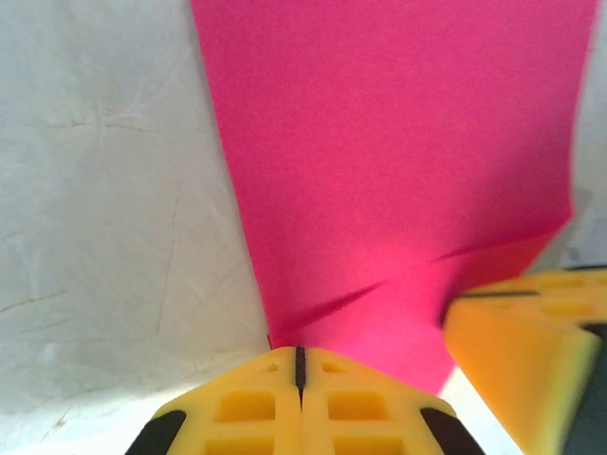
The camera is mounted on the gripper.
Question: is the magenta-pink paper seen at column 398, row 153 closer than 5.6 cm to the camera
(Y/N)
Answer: N.

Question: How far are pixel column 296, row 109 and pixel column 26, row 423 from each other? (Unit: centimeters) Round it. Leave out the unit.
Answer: 9

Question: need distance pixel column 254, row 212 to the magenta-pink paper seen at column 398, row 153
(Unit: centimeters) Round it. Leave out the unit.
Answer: 4

